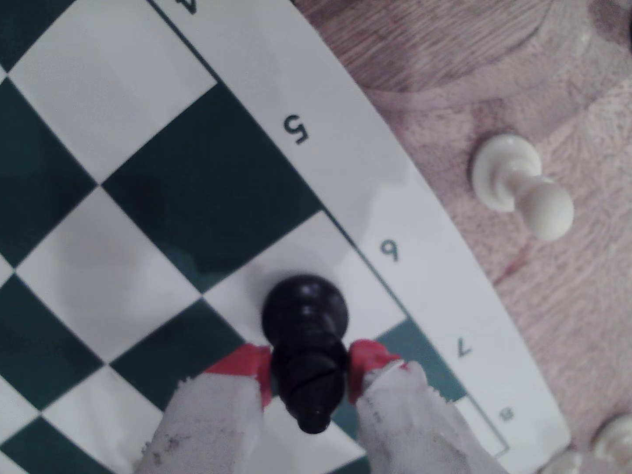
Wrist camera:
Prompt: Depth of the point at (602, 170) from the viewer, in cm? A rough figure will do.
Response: 12

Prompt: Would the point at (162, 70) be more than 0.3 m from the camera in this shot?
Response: No

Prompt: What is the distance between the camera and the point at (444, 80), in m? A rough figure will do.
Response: 0.11

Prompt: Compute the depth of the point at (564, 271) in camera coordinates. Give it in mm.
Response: 137

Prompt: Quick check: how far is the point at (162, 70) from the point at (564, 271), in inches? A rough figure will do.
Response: 5

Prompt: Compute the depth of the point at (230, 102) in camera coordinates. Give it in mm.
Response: 112

